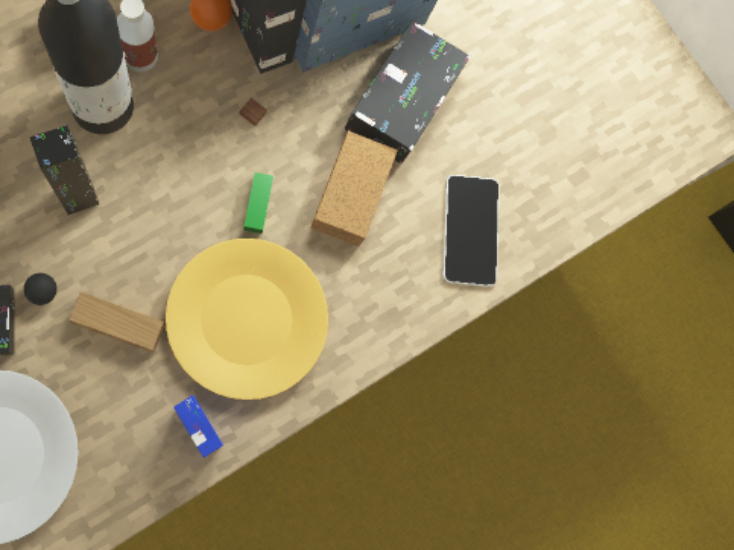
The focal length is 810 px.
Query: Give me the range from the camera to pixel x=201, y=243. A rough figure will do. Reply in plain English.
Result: About 109 centimeters from the camera.
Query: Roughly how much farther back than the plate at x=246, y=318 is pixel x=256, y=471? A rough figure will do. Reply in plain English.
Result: Pixel x=256, y=471 sits 72 centimeters further back.
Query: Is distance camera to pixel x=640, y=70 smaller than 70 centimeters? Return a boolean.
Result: false
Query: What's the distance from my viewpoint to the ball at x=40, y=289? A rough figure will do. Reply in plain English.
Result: 100 centimeters or so.
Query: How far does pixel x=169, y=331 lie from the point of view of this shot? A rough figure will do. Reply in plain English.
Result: 104 centimeters.
